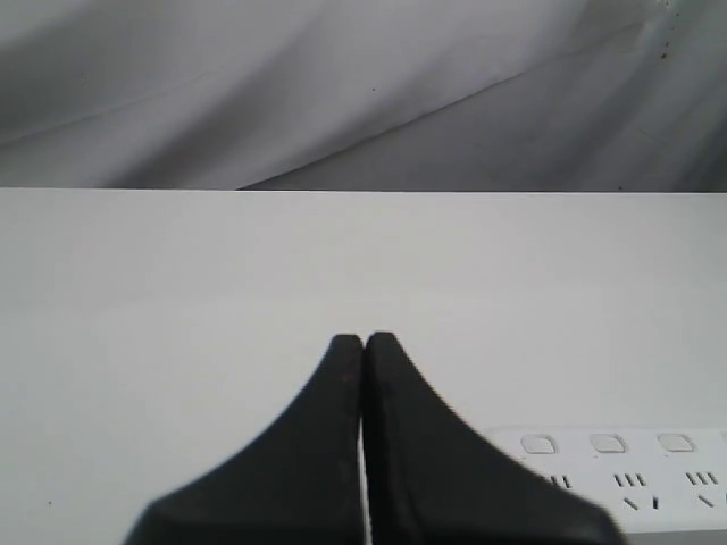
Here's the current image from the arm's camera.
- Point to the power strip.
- <636, 478>
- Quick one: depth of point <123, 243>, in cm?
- 56cm
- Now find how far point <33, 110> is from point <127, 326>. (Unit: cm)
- 53cm
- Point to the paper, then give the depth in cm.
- paper not found
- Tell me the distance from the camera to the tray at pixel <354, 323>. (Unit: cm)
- tray not visible
